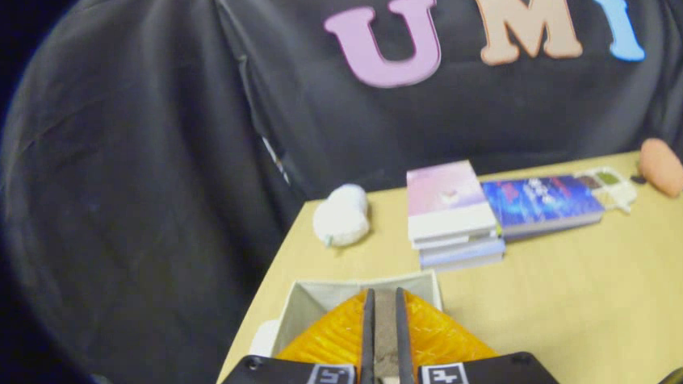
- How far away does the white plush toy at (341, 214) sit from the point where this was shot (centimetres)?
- It's roughly 58.4 centimetres from the lens.
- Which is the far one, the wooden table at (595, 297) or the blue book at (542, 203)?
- It would be the blue book.
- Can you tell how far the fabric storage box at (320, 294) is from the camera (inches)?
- Maybe 13.3 inches.
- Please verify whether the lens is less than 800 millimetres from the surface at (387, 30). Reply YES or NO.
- YES
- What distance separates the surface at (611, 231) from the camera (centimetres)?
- That's 31.7 centimetres.
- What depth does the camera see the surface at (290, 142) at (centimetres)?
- It's 89.3 centimetres away.
